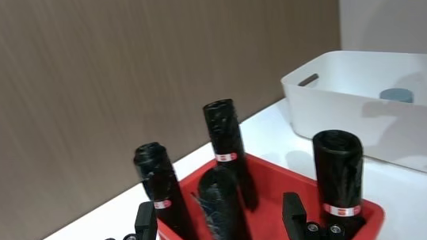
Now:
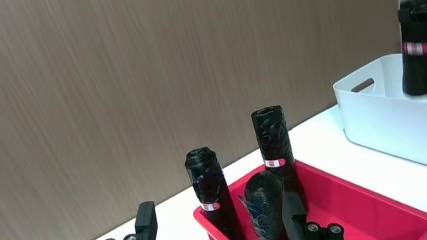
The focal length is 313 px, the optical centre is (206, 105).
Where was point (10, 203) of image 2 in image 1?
out of view
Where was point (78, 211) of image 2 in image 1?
[11, 216]
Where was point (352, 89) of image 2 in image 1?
[299, 84]
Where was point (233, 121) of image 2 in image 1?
[183, 115]
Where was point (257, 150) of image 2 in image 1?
[208, 144]
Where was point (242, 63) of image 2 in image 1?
[192, 56]
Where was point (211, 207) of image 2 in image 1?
[161, 205]
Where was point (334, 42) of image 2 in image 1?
[282, 37]
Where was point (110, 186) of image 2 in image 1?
[49, 187]
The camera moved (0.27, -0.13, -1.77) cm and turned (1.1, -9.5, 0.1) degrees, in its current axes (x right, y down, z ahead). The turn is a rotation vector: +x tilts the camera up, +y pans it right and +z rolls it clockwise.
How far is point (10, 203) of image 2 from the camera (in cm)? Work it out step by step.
In image 1: out of view, so can't triangulate
Depth: about 48.3 cm
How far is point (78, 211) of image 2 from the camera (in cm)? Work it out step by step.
In image 1: (11, 216)
Lens distortion: small
Corrected for the turn = (11, 216) rotated by (-1.1, 9.5, -0.1) degrees = (76, 214)
Disparity in y = 214 - 211 = 3 px, too small to triangulate
Depth: about 53.3 cm
